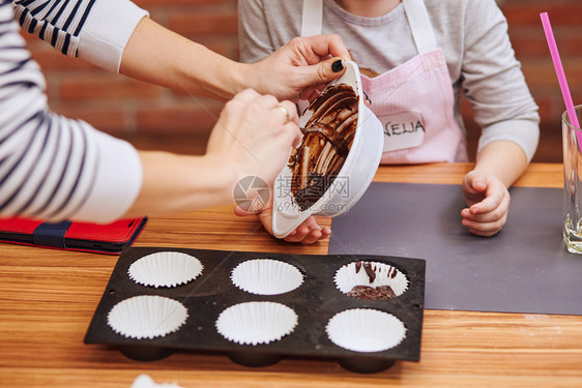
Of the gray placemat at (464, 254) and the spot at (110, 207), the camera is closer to the spot at (110, 207).
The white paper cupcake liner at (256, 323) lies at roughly 34 inches from the camera.
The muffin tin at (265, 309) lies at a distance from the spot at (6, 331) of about 9 inches.
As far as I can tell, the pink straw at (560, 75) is 37 inches from the camera.
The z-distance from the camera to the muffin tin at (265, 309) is 34 inches.
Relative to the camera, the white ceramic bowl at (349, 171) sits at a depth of 34 inches.
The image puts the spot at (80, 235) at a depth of 38 inches.
